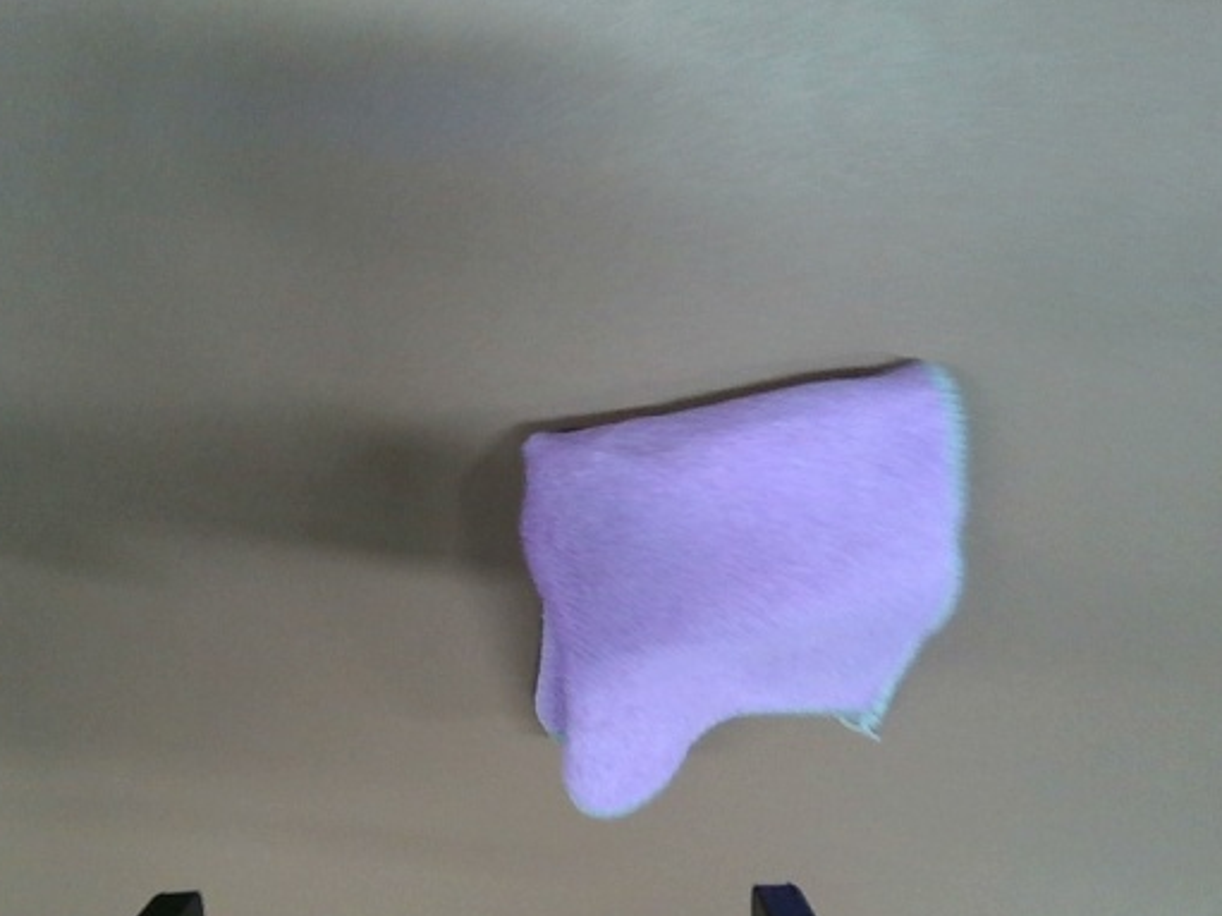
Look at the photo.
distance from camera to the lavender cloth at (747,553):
0.244m
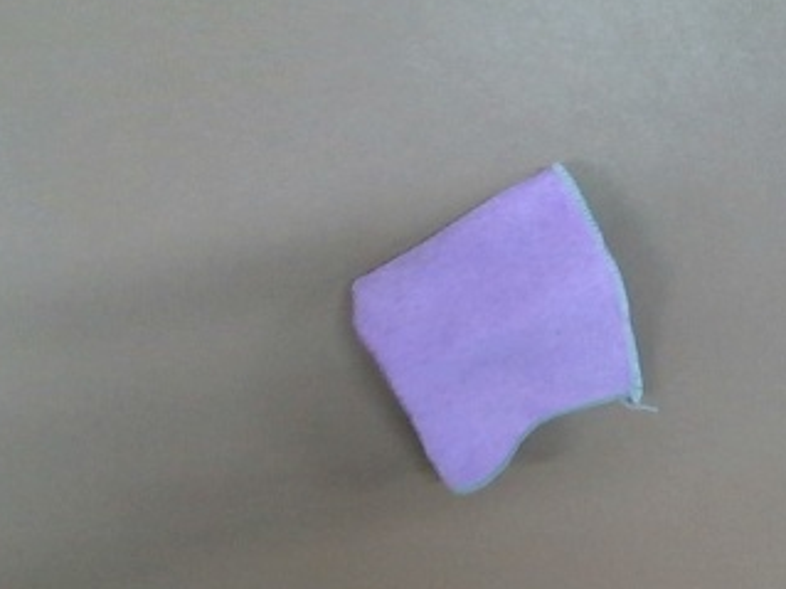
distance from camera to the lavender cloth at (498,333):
0.448m
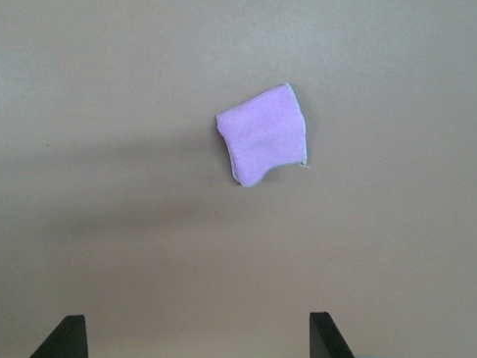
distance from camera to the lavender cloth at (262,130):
0.539m
